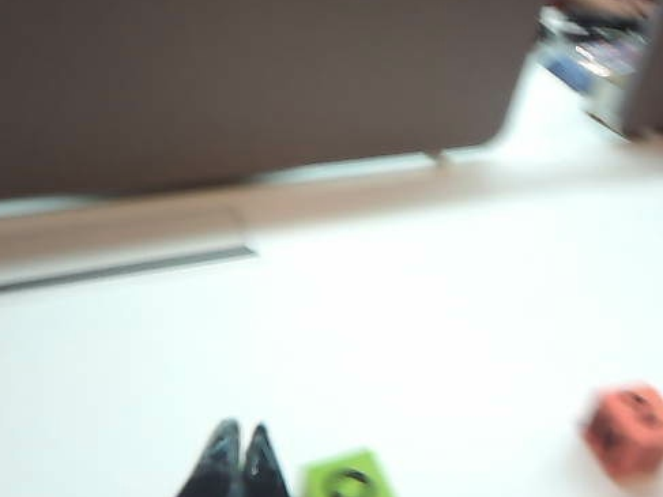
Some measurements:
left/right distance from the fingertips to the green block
right: 3 cm
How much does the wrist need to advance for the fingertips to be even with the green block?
20 cm
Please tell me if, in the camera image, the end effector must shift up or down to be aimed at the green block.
down
